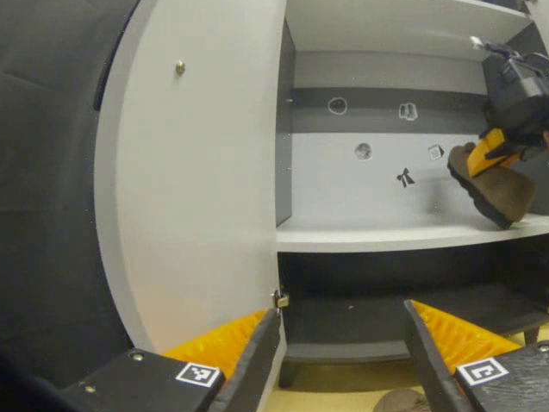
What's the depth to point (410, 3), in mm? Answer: Somewhere near 328 mm.
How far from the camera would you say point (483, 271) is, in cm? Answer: The depth is 50.6 cm.
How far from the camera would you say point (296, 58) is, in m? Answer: 0.569 m.
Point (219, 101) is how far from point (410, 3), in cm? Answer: It's about 46.1 cm.
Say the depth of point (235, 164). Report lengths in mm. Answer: It's roughly 222 mm from the lens.
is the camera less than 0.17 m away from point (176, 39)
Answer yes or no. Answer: yes
